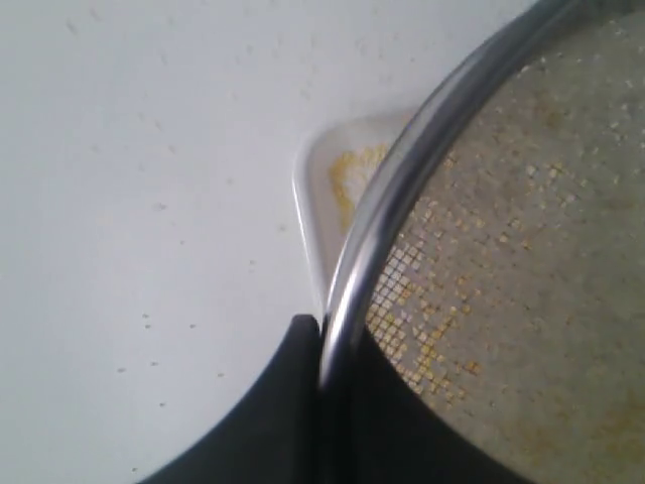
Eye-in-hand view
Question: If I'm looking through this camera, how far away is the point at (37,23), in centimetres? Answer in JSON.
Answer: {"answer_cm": 23.6}

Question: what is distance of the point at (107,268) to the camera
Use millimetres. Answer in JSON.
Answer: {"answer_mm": 240}

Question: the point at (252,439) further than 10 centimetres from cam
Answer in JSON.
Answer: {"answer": false}

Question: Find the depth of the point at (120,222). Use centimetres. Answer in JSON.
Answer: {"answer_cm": 24.0}

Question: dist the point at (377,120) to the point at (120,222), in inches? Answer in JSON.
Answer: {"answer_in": 5.2}

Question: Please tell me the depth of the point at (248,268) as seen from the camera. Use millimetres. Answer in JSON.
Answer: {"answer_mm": 242}

